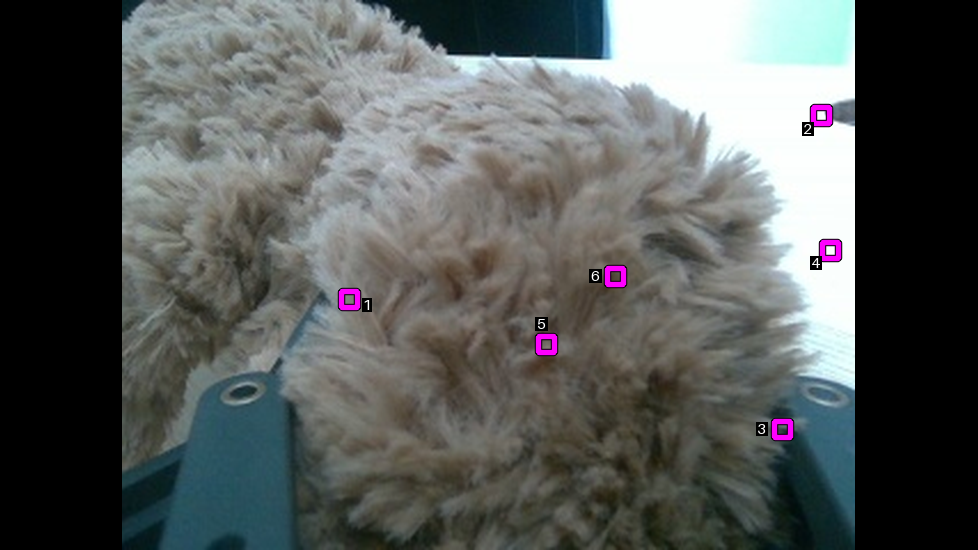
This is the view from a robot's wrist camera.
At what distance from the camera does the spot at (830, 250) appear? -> 213 mm
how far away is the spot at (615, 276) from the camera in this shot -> 70 mm
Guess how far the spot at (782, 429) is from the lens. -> 68 mm
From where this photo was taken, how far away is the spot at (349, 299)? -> 71 mm
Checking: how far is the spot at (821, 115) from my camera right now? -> 320 mm
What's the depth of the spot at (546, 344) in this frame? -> 68 mm
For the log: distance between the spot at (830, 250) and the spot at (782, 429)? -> 180 mm
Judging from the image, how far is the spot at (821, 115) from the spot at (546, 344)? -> 338 mm
